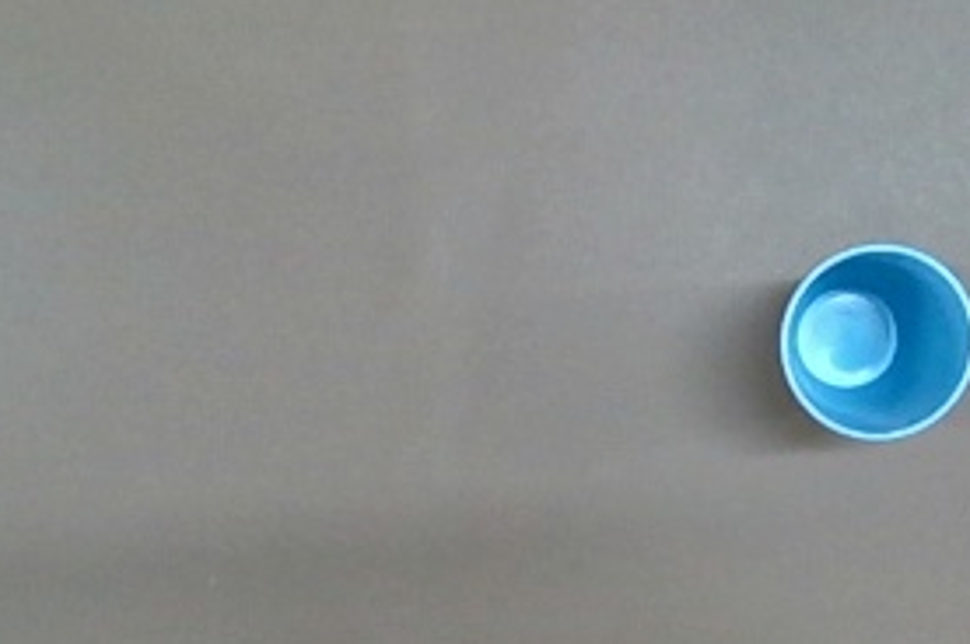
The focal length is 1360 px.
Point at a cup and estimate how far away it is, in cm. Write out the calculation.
Pixel: (877, 334)
Opposite edges: (878, 246), (878, 439)
Size in pixels = 439 - 246 = 193 px
Real size: about 8.4 cm
Distance = focal length * real size / size in pixels = 1360 * 8.4 / 193 = 59.2 cm
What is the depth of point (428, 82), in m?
0.637
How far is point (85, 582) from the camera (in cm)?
67.6
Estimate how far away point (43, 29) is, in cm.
63.6
